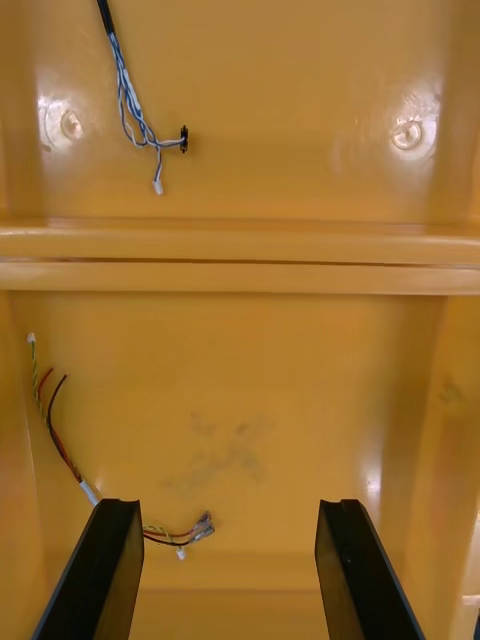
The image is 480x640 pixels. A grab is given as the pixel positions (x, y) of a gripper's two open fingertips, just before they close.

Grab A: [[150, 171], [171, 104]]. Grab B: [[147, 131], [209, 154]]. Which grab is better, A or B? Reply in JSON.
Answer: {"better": "A", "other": "slips"}

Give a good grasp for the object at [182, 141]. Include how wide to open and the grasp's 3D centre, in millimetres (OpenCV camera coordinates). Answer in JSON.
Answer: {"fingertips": [[150, 170], [165, 107]], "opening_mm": 38, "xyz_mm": [-45, -111, 241]}

